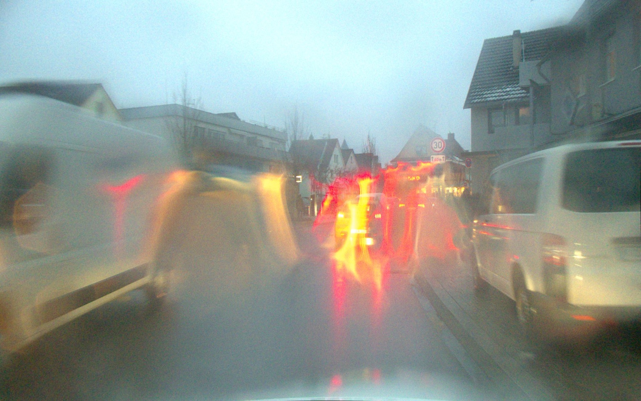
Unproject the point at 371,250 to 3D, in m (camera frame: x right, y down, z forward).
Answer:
(1.48, 1.65, 17.46)

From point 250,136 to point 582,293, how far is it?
204 ft

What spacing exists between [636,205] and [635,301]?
82 cm

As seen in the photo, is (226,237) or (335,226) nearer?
(335,226)

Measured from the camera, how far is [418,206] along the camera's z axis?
3261 cm

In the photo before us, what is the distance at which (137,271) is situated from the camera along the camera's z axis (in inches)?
266

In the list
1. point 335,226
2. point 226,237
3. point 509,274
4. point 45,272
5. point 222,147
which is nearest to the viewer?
point 45,272

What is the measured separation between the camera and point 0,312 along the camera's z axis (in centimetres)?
433

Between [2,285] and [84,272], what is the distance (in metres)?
1.32

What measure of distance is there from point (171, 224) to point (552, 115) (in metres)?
14.5

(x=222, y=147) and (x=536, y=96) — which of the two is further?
(x=222, y=147)

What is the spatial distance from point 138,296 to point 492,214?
531 cm

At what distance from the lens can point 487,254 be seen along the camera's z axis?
311 inches

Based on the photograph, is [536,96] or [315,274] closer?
[315,274]

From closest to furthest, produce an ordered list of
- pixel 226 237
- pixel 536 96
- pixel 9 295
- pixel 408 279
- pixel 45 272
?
1. pixel 9 295
2. pixel 45 272
3. pixel 408 279
4. pixel 226 237
5. pixel 536 96

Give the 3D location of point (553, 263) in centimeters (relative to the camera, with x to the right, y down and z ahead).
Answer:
(213, 59, 506)

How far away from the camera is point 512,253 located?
624cm

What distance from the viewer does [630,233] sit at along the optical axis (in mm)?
4857

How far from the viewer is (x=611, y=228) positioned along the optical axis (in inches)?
192

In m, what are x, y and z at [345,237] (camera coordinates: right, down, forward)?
(0.64, 1.25, 17.53)

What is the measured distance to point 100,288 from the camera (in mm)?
5847

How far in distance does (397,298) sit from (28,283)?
5.25 m

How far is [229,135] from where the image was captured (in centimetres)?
6123
